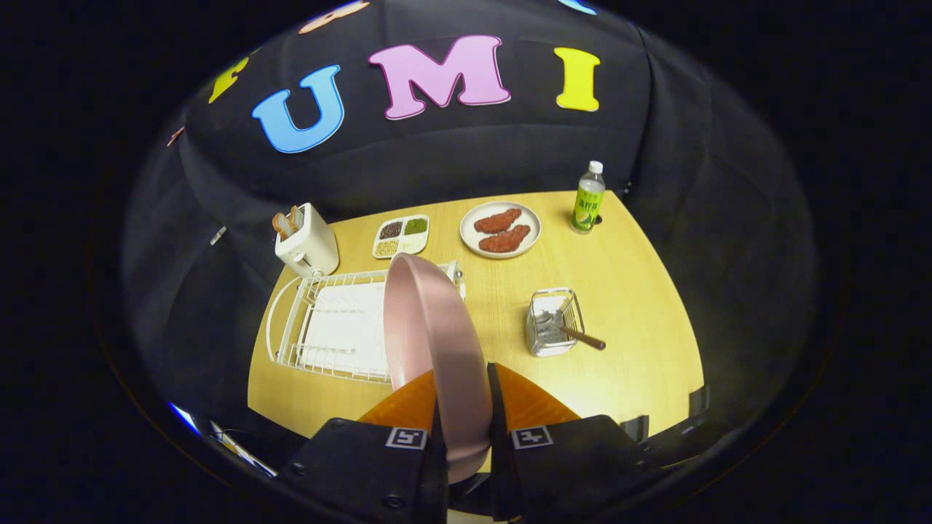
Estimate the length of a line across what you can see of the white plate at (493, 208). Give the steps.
Real size ~ 20.4 cm
Opposite edges: (459, 229), (540, 229)
Apparent size = 540 - 459 = 81 px
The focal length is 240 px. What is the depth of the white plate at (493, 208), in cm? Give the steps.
Depth = focal length * real size / apparent size = 240 * 20.4 / 81 = 60.4 cm
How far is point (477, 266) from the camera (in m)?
0.539
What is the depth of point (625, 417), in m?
0.275
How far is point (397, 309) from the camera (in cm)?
23.9
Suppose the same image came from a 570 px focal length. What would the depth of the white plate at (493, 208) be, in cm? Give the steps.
Depth = focal length * real size / apparent size = 570 * 20.4 / 81 = 143.6 cm
